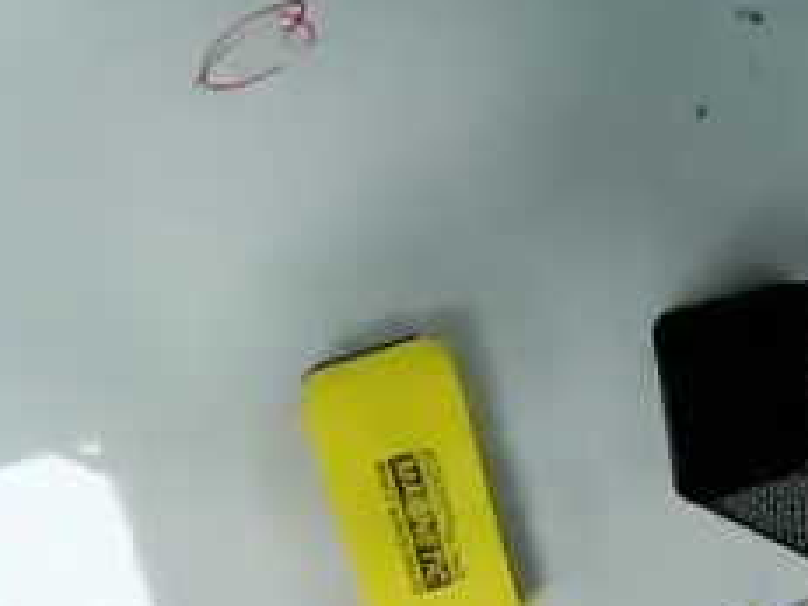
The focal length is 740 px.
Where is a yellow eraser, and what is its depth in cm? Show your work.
Position in the image: (390, 429)
Opposite edges: (341, 534), (488, 490)
Apparent size = √((488 - 341)² + (534 - 490)²) = 153 px
True size ≈ 4.8 cm
Depth = focal length · true size / apparent size = 740 · 4.8 / 153 = 23.2 cm
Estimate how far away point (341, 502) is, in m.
0.22
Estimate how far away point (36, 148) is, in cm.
25.0
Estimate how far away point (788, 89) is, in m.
0.25
